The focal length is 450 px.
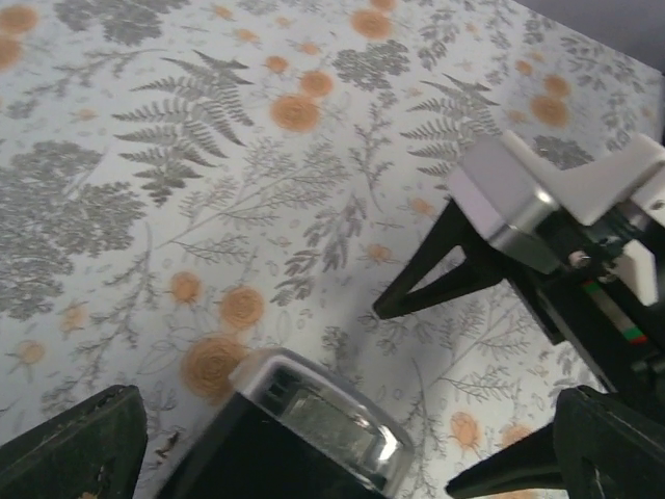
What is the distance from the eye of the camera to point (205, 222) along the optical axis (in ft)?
1.05

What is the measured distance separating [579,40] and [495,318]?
369 millimetres

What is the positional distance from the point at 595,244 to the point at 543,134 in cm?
32.5

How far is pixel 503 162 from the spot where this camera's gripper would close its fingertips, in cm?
10.1

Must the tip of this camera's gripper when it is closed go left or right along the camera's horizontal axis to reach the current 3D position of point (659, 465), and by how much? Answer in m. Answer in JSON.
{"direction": "right", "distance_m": 0.043}

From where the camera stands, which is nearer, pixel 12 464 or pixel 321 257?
pixel 12 464

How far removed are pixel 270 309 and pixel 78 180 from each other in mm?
164

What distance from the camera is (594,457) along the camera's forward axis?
7.9 centimetres

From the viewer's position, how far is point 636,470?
67mm

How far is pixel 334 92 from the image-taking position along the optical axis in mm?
396

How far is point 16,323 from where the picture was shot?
269 mm

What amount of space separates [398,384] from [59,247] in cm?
23.7

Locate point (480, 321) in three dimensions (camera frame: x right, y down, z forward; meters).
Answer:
(0.107, 0.052, 0.321)

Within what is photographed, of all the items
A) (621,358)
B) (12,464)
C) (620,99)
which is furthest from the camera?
(620,99)

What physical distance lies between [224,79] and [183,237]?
15.3cm

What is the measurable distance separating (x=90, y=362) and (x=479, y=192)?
239 mm

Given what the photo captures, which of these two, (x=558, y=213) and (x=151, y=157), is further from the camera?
(x=151, y=157)

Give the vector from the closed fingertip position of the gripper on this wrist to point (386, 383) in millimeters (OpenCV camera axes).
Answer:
(31, 52, 196)

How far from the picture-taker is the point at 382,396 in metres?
0.29

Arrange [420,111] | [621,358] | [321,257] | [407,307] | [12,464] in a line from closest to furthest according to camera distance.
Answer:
[12,464]
[621,358]
[407,307]
[321,257]
[420,111]

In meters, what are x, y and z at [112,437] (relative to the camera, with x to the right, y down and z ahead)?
(-0.041, 0.035, 0.084)

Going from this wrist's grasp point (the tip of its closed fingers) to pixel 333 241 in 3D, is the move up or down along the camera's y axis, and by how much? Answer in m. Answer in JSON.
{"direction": "up", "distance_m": 0.040}

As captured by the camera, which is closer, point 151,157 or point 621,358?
point 621,358

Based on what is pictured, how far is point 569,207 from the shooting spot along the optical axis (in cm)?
13.4

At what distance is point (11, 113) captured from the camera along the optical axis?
1.089 feet

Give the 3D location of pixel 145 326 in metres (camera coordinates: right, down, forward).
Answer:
(-0.116, 0.048, 0.281)

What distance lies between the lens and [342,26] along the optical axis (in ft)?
1.43
